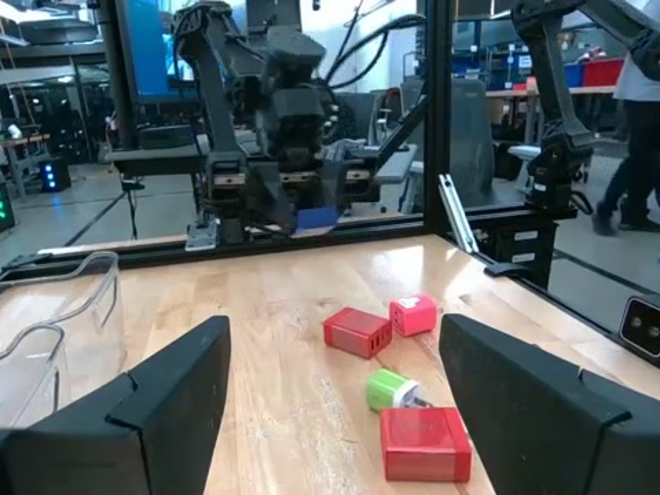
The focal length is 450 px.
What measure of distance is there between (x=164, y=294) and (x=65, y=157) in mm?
5057

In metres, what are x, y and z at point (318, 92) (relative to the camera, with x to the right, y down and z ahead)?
(-0.012, -0.155, 0.449)

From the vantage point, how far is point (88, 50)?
449.8cm

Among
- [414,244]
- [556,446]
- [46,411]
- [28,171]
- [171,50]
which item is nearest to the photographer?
[556,446]

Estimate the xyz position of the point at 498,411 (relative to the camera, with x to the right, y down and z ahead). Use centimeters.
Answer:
(3.1, 3.0, 8.4)

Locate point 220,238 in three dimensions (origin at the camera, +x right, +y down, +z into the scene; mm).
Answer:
(-192, -16, 767)

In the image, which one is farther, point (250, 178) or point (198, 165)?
point (198, 165)

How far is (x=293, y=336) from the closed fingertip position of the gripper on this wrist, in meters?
0.387

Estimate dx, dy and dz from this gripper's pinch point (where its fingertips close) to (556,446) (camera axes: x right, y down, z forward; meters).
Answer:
(0.033, 0.010, -0.041)

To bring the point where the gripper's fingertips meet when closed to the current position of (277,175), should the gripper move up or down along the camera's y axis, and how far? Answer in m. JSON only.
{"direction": "up", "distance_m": 0.093}

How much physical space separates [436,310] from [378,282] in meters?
0.106

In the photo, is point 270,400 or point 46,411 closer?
point 46,411

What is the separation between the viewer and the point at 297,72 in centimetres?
47.6

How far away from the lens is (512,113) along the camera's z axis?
14.392 ft

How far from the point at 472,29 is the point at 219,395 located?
5.113 m

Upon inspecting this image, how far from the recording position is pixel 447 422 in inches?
12.37

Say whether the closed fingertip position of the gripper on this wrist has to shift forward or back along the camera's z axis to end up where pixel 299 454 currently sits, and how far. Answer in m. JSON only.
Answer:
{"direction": "forward", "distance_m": 0.214}

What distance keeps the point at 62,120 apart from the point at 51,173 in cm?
59.9

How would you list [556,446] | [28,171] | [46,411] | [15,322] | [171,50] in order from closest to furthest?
[556,446]
[46,411]
[15,322]
[171,50]
[28,171]

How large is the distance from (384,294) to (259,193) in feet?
0.733

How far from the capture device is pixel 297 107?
0.438 metres

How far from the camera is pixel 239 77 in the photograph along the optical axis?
0.524m

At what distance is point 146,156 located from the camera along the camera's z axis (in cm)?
112.7

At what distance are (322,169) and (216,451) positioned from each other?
28.5 cm

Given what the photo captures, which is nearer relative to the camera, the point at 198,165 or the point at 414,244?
the point at 414,244

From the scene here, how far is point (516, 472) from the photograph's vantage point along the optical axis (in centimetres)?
7.9

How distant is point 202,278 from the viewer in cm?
65.9
